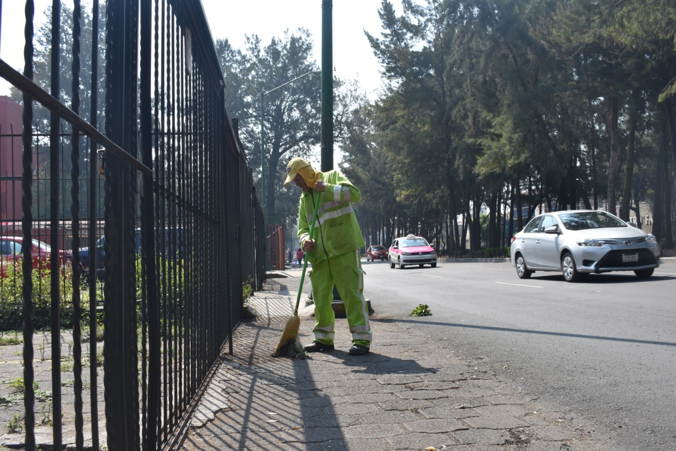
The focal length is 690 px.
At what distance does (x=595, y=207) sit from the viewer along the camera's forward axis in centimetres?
4041

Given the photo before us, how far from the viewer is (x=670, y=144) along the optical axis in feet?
99.0

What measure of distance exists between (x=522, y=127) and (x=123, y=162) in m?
30.5

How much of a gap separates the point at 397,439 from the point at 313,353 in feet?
9.58

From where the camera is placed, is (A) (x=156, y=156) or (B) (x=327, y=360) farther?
(B) (x=327, y=360)

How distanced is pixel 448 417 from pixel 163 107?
2.30 m

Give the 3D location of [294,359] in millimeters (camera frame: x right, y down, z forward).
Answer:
(-377, 1172, 6055)

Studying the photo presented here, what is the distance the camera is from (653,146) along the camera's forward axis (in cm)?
3953

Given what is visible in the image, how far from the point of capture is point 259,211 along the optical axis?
55.1ft

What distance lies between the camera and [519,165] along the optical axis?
3388cm

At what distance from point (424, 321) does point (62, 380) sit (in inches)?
203

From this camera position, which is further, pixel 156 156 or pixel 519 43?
pixel 519 43

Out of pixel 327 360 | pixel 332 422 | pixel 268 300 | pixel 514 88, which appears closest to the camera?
pixel 332 422

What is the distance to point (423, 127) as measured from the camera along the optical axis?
43.8 m

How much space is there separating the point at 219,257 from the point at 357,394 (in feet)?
6.14

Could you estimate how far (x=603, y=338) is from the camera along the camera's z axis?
677 centimetres

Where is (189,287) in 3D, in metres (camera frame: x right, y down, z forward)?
(-0.87, 0.37, 4.05)

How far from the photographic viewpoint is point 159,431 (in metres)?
3.04

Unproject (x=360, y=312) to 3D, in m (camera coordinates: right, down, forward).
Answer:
(0.21, 0.79, 6.26)

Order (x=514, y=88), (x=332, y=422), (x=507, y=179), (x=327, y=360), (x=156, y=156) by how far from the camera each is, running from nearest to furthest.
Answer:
1. (x=156, y=156)
2. (x=332, y=422)
3. (x=327, y=360)
4. (x=514, y=88)
5. (x=507, y=179)

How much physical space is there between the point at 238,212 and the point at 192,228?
3.47 meters

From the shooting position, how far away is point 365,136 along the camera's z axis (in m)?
56.9
